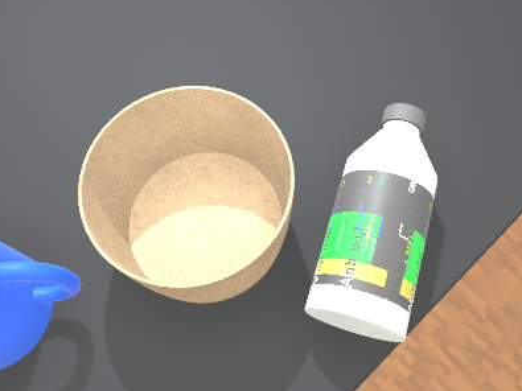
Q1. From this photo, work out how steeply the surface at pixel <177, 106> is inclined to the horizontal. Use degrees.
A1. around 89°

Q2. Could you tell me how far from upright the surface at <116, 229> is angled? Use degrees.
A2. around 5°

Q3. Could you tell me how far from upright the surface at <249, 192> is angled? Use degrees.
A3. around 90°

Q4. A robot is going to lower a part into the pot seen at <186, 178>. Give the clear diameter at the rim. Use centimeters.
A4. around 12.1 cm

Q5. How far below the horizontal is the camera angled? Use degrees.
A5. around 70°

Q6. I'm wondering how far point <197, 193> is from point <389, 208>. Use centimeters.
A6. around 14.4 cm

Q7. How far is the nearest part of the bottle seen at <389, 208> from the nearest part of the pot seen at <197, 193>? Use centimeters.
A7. around 2.5 cm

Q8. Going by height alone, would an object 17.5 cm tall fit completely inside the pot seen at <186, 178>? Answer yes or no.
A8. no

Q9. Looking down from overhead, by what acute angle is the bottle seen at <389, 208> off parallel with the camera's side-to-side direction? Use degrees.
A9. around 72°

